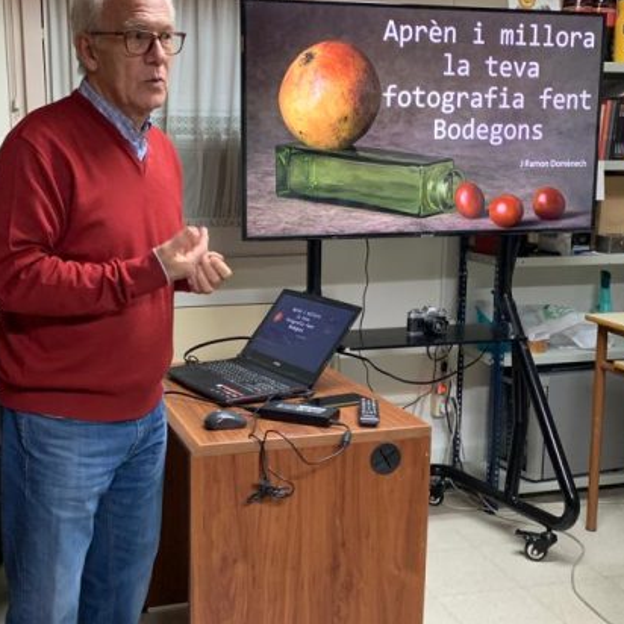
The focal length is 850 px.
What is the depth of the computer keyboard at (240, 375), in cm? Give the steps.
Edges: (209, 366), (279, 386)
True size: about 18.5 cm
Apparent size = sqrt((279 - 209)^2 + (386 - 366)^2) = 73 px
Distance from the camera = focal length * true size / apparent size = 850 * 18.5 / 73 = 215.4 cm
